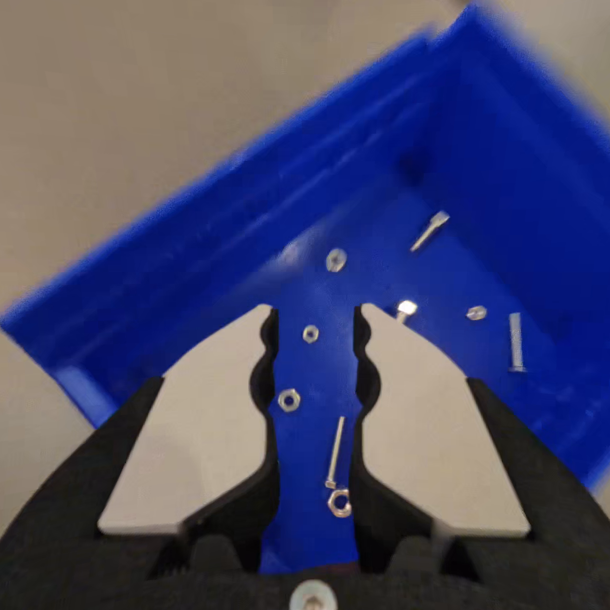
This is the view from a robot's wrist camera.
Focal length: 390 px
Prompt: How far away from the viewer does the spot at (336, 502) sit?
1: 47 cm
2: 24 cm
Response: 2

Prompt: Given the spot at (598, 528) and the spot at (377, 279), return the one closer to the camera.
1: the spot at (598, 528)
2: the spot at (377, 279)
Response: 1

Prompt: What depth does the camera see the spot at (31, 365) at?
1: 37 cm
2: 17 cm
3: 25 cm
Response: 3

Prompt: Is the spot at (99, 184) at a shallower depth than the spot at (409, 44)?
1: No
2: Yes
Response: 1

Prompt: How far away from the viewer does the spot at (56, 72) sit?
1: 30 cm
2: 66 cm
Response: 1

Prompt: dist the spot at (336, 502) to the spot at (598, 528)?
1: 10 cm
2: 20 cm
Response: 2

